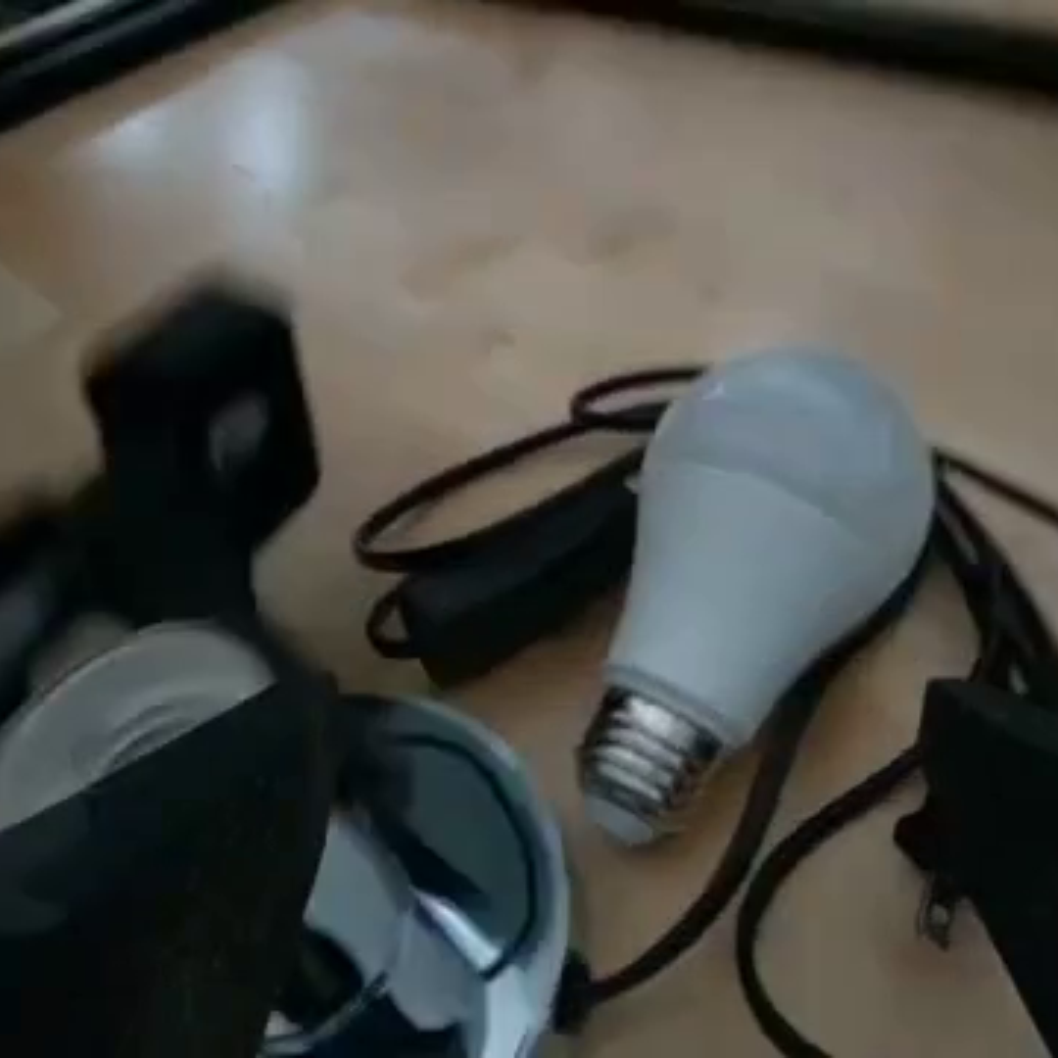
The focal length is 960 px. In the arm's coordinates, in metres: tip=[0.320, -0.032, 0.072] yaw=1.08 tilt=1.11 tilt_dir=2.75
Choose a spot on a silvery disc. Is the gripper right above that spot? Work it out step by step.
Silvery disc: at (451, 883)
Where the gripper would land: (688, 943)
Gap right in the picture ≈ -0.039 m
Gap up in the picture ≈ 0.007 m
Picture right, in the arm's axes = (cos(yaw), sin(yaw)) = (cos(1.08), sin(1.08)) = (0.471, 0.882)
Picture up, in the arm's axes = (-sin(yaw), cos(yaw)) = (-0.882, 0.471)
Move = gap right · picture right + gap up · picture up = -0.039 · (0.471, 0.882) + 0.007 · (-0.882, 0.471) = (-0.025, -0.031) m
New position = tip + move = (0.320, -0.032) + (-0.025, -0.031) = (0.295, -0.063) m
Distance to move = √((-0.025)² + (-0.031)²) = 0.040 m
Lined up (within 0.02 m)? 0.040 ≥ 0.02, so no
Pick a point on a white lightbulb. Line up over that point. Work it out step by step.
White lightbulb: at (759, 545)
Where the gripper would land: (688, 943)
Gap right in the picture ≈ 0.021 m
Gap up in the picture ≈ 0.056 m
Picture right, in the arm's axes = (cos(yaw), sin(yaw)) = (cos(1.08), sin(1.08)) = (0.471, 0.882)
Picture up, in the arm's axes = (-sin(yaw), cos(yaw)) = (-0.882, 0.471)
Move = gap right · picture right + gap up · picture up = 0.021 · (0.471, 0.882) + 0.056 · (-0.882, 0.471) = (-0.040, 0.045) m
New position = tip + move = (0.320, -0.032) + (-0.040, 0.045) = (0.280, 0.013) m
Distance to move = √((-0.040)² + 0.045²) = 0.060 m
Lined up already (within 0.02 m)? 0.060 ≥ 0.02, so no
